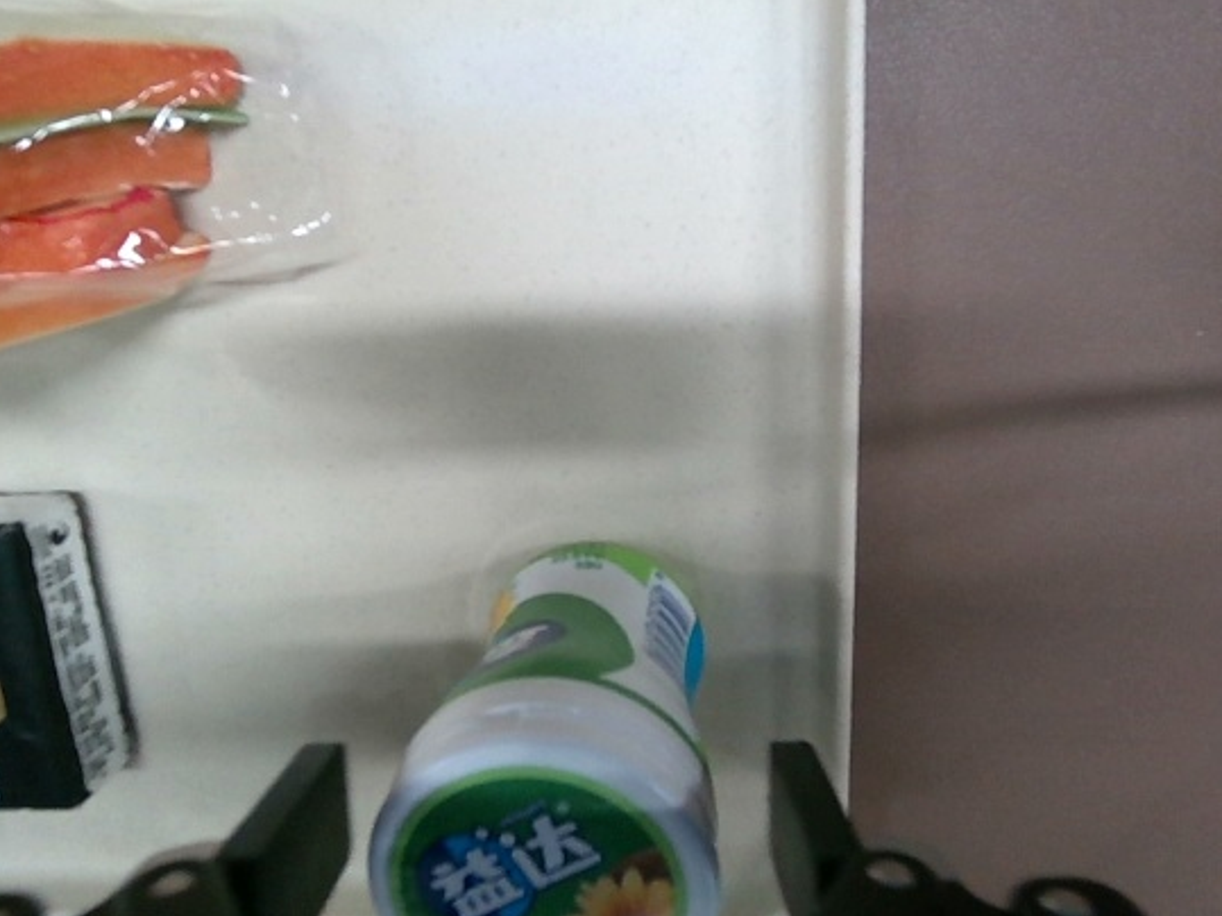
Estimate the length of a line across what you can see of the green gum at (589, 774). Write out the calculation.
Physical size ≈ 4.8 cm
Endpoints: (397, 774), (708, 774)
Size in pixels = 708 - 397 = 311 px
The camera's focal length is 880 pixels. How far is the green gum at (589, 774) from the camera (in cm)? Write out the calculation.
Depth = focal length * physical size / size in pixels = 880 * 4.8 / 311 = 13.6 cm
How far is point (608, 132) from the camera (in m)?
0.178
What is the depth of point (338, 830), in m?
0.139
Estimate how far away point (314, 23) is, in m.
0.176
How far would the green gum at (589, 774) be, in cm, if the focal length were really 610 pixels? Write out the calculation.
Depth = focal length * physical size / size in pixels = 610 * 4.8 / 311 = 9.4 cm
